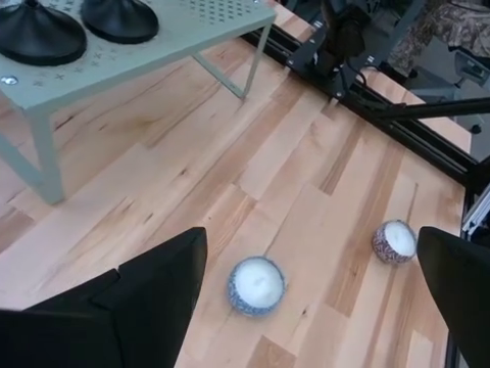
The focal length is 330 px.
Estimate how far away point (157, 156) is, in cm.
45.1
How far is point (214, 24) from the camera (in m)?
0.388
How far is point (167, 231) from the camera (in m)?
0.396
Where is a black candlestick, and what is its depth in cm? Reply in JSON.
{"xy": [34, 34], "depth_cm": 26.9}
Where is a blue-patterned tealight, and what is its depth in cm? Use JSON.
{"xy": [256, 280], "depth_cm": 36.8}
